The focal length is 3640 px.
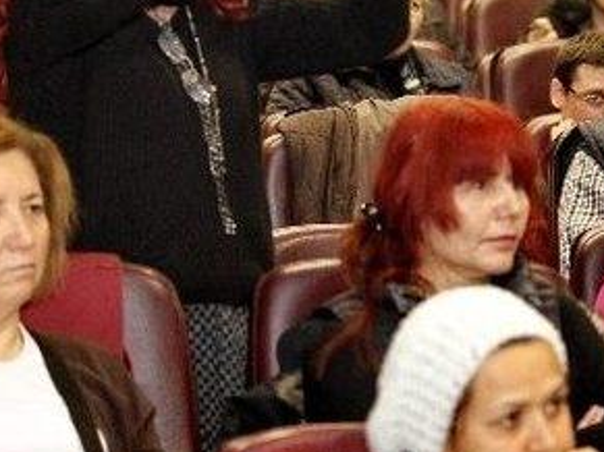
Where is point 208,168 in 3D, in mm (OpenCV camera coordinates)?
(-117, -71, 4563)

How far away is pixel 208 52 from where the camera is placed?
4628 mm

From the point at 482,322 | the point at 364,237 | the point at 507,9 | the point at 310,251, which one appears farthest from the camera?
the point at 507,9

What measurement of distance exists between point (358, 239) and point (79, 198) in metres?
0.52

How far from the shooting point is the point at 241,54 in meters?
4.67

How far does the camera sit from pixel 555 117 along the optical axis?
21.8 ft

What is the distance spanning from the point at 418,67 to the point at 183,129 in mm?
2396

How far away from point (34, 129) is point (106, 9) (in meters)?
0.28

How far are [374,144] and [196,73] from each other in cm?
164

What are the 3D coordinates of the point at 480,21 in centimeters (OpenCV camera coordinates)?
(47, -54, 965)

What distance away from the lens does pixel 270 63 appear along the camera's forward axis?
473cm

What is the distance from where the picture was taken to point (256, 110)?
467cm

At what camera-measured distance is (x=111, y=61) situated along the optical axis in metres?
4.56

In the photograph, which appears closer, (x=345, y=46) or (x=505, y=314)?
(x=505, y=314)

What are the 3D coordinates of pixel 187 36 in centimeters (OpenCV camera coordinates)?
(-15, -24, 464)

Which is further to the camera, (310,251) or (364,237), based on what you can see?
(310,251)

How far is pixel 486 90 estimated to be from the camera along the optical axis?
7.65m

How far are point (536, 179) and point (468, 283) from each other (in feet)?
0.56

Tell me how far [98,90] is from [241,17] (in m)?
0.23

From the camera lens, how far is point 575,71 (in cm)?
662

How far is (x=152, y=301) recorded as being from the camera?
14.1 feet

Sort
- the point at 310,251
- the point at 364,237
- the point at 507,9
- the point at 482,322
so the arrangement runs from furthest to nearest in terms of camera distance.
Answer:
the point at 507,9, the point at 310,251, the point at 364,237, the point at 482,322

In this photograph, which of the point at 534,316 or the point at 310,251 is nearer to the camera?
the point at 534,316
